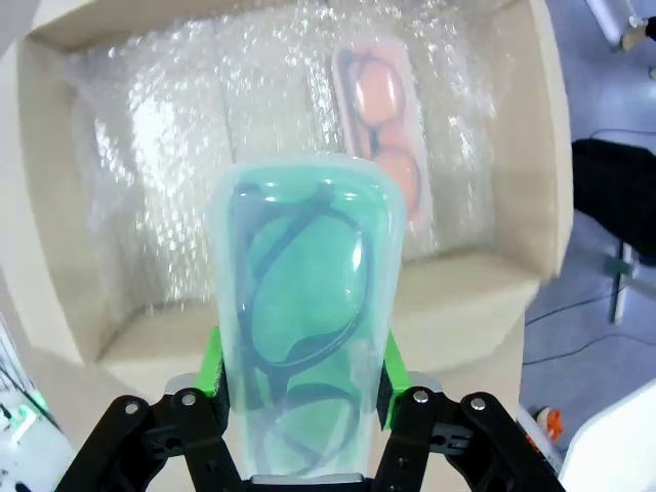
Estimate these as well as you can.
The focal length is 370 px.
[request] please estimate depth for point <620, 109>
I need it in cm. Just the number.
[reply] 121.7
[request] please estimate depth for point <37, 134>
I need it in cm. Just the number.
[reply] 19.5
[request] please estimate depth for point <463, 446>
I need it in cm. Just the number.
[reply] 9.2
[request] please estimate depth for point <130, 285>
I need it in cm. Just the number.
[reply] 30.1
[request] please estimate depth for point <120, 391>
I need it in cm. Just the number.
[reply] 35.3
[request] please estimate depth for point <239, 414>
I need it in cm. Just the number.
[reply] 12.1
